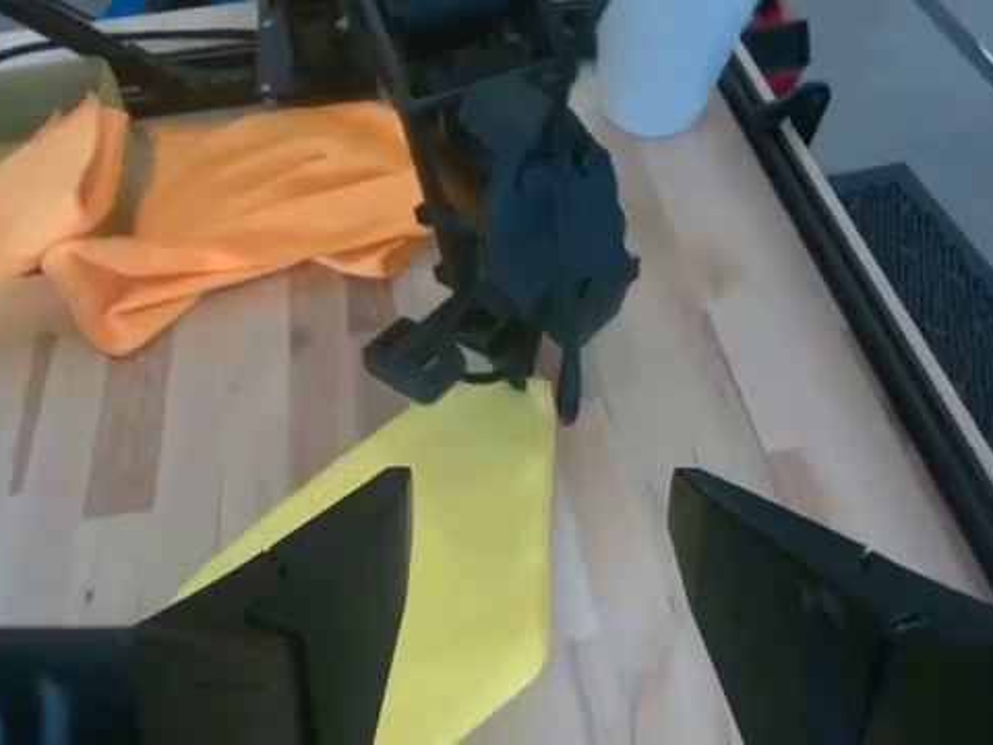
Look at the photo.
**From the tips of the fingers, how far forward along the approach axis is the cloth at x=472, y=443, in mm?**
Looks like 295 millimeters.

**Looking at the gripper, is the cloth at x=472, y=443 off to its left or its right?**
I'd say left.

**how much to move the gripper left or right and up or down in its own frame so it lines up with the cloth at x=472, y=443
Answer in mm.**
It's 15 millimeters to the left and 137 millimeters down.

